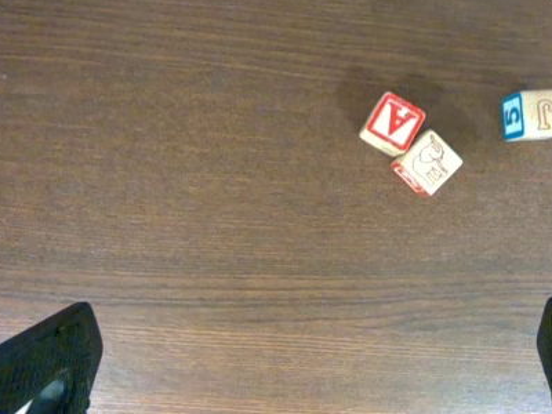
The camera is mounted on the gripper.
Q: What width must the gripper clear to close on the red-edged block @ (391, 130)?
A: Roughly 31 millimetres
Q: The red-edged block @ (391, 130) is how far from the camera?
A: Roughly 286 millimetres
